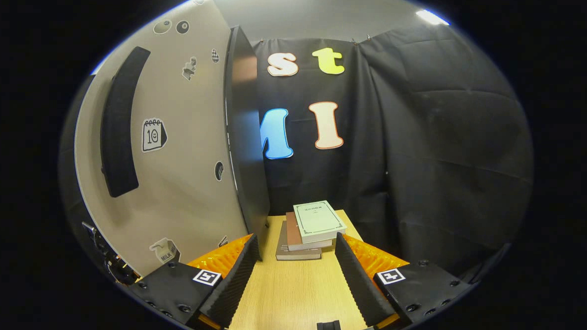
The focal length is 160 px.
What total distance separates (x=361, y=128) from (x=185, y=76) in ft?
2.667

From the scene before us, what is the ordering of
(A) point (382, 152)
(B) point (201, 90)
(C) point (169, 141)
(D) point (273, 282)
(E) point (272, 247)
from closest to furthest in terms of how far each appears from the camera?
(C) point (169, 141), (B) point (201, 90), (D) point (273, 282), (E) point (272, 247), (A) point (382, 152)

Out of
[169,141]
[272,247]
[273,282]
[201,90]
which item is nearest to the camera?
[169,141]

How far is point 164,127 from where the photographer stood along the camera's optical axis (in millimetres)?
142

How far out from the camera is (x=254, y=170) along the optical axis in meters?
0.512

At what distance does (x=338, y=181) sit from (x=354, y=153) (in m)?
0.196

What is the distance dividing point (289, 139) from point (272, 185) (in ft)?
0.906

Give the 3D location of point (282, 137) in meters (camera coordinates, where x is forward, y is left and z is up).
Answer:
(0.787, 0.055, 0.155)

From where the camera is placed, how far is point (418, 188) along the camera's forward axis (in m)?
0.562

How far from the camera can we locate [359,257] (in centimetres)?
8.9

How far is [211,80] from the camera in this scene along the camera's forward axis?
245 millimetres

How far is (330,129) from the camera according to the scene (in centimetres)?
80.4

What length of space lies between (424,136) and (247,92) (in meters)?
0.748

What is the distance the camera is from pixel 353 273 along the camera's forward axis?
0.257 ft

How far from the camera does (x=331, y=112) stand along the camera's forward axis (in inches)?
31.28

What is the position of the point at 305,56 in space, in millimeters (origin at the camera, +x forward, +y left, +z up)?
(764, -72, 768)

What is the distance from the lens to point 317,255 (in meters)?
0.437

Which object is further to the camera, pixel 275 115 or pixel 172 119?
pixel 275 115

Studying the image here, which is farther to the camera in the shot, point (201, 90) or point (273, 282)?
point (273, 282)

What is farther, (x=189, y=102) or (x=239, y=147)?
(x=239, y=147)

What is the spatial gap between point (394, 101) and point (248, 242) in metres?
0.868

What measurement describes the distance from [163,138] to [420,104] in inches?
34.22

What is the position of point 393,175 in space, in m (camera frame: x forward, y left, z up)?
(0.683, -0.504, -0.056)
